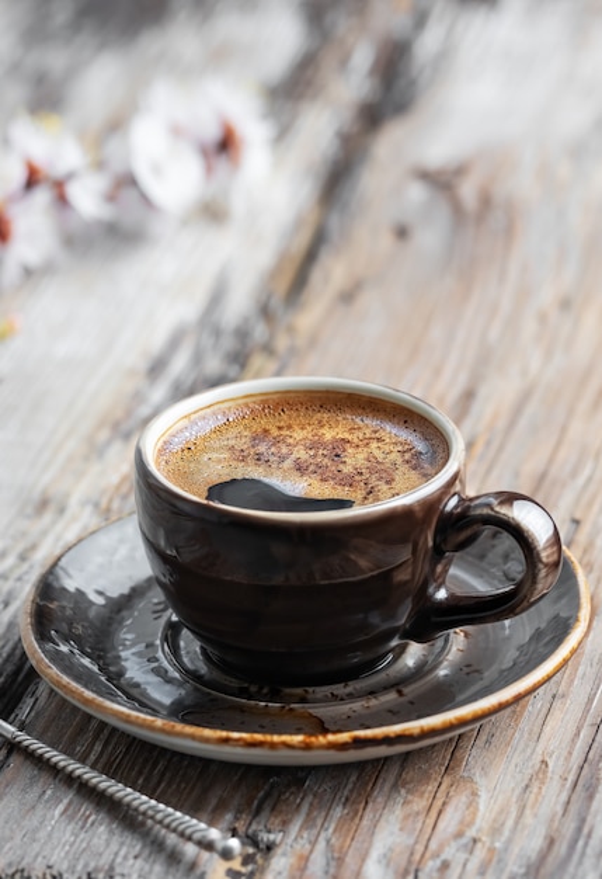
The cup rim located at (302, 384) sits 0.523 metres from the camera.
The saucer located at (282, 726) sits 0.456 metres from the camera.
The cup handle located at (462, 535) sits 0.465 metres from the camera.
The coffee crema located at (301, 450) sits 0.498 metres from the camera.
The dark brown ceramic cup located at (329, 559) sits 0.449 metres from the camera.
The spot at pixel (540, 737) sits 0.464 metres from the camera.
